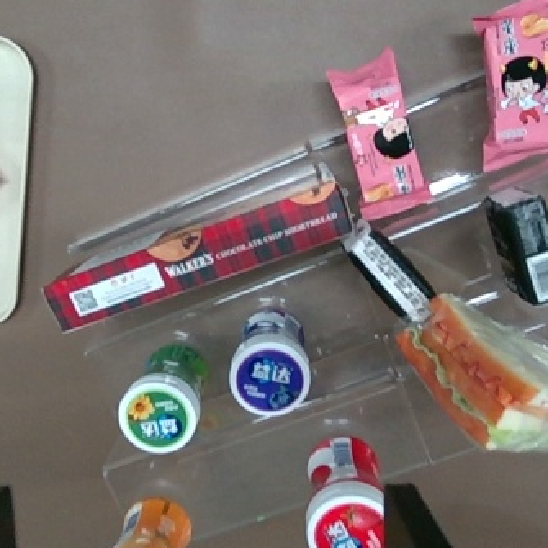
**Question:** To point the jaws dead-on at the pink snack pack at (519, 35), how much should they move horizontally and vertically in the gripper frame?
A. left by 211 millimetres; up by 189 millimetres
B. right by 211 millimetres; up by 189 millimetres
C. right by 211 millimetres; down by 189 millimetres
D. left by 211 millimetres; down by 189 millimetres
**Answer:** B. right by 211 millimetres; up by 189 millimetres

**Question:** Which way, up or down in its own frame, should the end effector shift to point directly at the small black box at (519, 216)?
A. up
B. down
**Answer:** A. up

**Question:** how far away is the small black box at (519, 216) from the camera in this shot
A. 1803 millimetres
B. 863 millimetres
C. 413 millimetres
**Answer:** C. 413 millimetres

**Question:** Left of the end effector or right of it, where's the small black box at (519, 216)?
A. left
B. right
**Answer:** B. right

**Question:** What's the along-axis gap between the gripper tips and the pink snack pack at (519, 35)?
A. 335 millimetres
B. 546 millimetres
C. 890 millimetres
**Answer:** A. 335 millimetres

